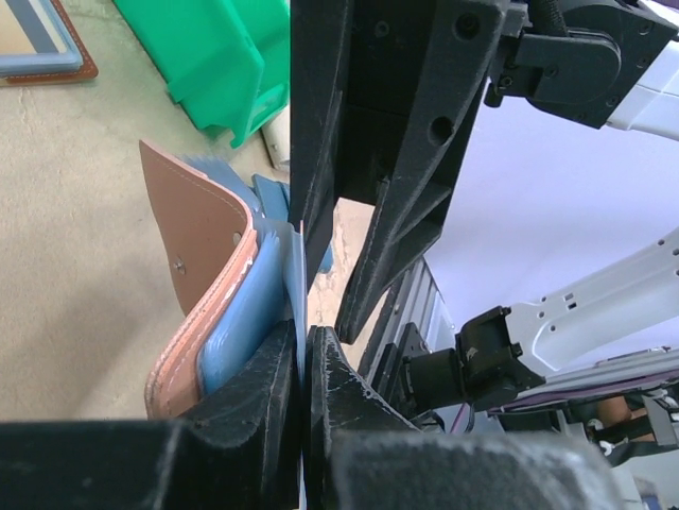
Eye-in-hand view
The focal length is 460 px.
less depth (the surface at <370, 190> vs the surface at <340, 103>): surface at <340, 103>
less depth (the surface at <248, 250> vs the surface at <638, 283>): surface at <248, 250>
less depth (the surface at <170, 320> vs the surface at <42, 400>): surface at <42, 400>
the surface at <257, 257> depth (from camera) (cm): 12.5
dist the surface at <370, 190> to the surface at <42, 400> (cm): 16.9
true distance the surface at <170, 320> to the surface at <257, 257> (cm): 17.1
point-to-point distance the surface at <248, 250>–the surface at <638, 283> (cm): 38.6
